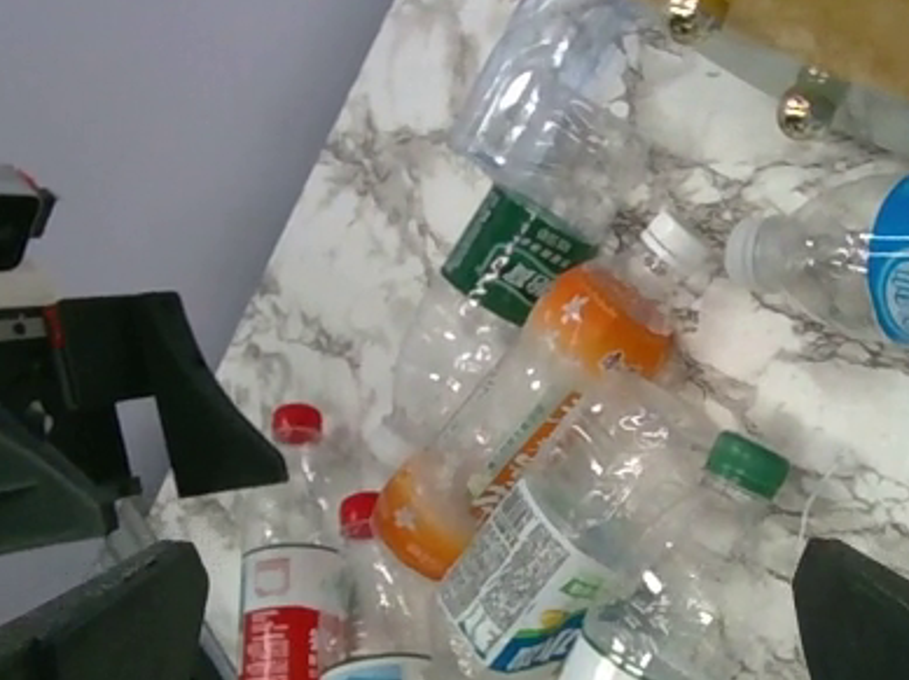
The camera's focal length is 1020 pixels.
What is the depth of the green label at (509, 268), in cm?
51.9
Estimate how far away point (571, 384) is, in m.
0.470
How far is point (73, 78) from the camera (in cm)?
71.6
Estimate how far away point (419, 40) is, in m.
0.738
